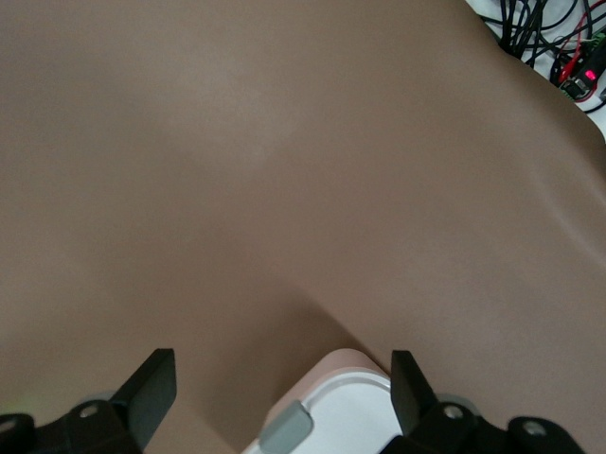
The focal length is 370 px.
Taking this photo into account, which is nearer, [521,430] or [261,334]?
[521,430]

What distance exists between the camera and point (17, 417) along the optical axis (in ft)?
0.332

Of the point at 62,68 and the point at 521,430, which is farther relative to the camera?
the point at 62,68

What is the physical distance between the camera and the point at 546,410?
544 millimetres

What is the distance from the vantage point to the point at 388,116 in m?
0.525

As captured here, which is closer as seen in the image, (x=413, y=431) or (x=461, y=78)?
(x=413, y=431)

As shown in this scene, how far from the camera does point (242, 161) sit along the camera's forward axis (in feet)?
1.752

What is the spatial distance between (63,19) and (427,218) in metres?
0.601

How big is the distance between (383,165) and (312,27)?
22.0 cm

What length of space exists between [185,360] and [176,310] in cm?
7.8

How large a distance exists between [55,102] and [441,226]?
595mm

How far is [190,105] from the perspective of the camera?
1.744 ft

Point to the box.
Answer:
(346, 361)

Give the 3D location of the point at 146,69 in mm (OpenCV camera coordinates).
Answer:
(-232, -235, 530)

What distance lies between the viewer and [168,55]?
0.528m

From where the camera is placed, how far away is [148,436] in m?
0.126

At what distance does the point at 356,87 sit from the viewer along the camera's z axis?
20.62 inches

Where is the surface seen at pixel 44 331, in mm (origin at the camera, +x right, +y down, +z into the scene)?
(-401, 154, 557)
